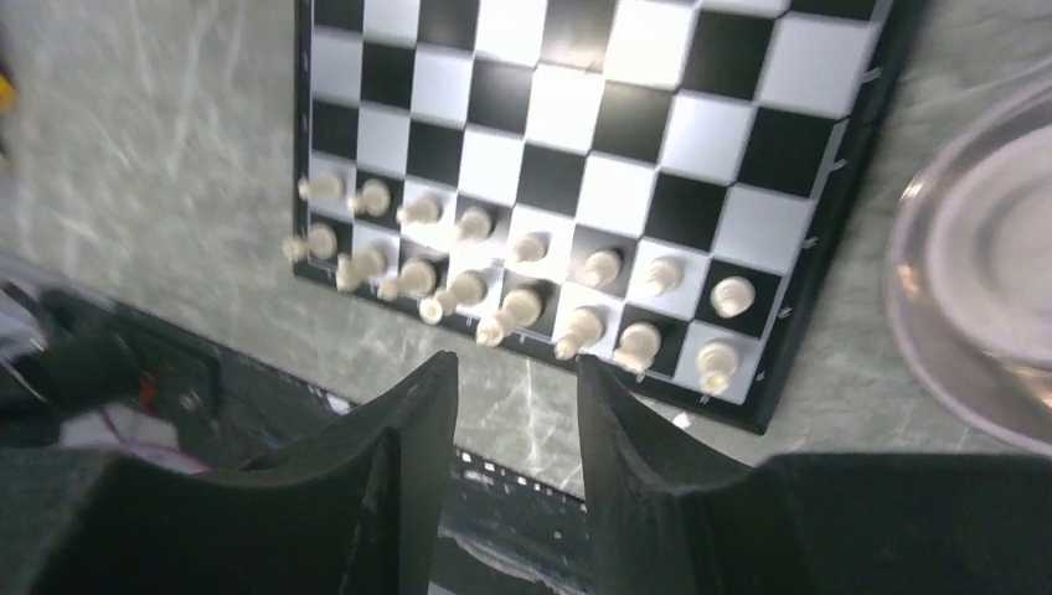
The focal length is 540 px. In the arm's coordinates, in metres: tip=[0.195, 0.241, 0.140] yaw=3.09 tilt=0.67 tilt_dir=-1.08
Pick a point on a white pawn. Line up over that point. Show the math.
White pawn: at (516, 315)
Spot straight below the gripper: (616, 267)
Gap right in the image ≈ -0.046 m
Gap up in the image ≈ -0.026 m
Image right, in the arm's axes = (cos(yaw), sin(yaw)) = (cos(3.09), sin(3.09)) = (-0.999, 0.052)
Image up, in the arm's axes = (-sin(yaw), cos(yaw)) = (-0.052, -0.999)
Move = gap right × image right + gap up × image up = -0.046 × (-0.999, 0.052) + (-0.026) × (-0.052, -0.999) = (0.047, 0.024) m
Goal = tip + move = (0.195, 0.241) + (0.047, 0.024) = (0.242, 0.265) m
Distance to move = √(0.047² + 0.024²) = 0.053 m
Lined up before moving (within 0.02 m)? 0.053 ≥ 0.02, so no
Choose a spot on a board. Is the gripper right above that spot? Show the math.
Board: at (637, 130)
Spot straight below the gripper: (616, 267)
Gap right in the image ≈ 0.005 m
Gap up in the image ≈ 0.060 m
Image right, in the arm's axes = (cos(yaw), sin(yaw)) = (cos(3.09), sin(3.09)) = (-0.999, 0.052)
Image up, in the arm's axes = (-sin(yaw), cos(yaw)) = (-0.052, -0.999)
Move = gap right × image right + gap up × image up = 0.005 × (-0.999, 0.052) + 0.060 × (-0.052, -0.999) = (-0.008, -0.060) m
Goal = tip + move = (0.195, 0.241) + (-0.008, -0.060) = (0.187, 0.181) m
Distance to move = √((-0.008)² + (-0.060)²) = 0.061 m
Lined up (within 0.02 m)? 0.061 ≥ 0.02, so no
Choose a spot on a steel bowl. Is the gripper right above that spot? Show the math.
Steel bowl: at (969, 247)
Spot straight below the gripper: (616, 267)
Gap right in the image ≈ 0.137 m
Gap up in the image ≈ 0.017 m
Image right, in the arm's axes = (cos(yaw), sin(yaw)) = (cos(3.09), sin(3.09)) = (-0.999, 0.052)
Image up, in the arm's axes = (-sin(yaw), cos(yaw)) = (-0.052, -0.999)
Move = gap right × image right + gap up × image up = 0.137 × (-0.999, 0.052) + 0.017 × (-0.052, -0.999) = (-0.138, -0.010) m
Goal = tip + move = (0.195, 0.241) + (-0.138, -0.010) = (0.057, 0.231) m
Distance to move = √((-0.138)² + (-0.010)²) = 0.138 m
Lined up (within 0.02 m)? 0.138 ≥ 0.02, so no
